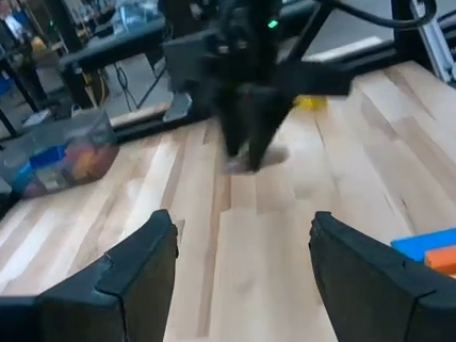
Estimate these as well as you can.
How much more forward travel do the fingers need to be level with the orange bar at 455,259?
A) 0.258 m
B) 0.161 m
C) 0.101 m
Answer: C
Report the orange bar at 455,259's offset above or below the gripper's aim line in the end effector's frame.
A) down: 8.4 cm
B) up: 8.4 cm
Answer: A
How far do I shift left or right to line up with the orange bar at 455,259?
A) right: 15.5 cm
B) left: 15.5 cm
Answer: A
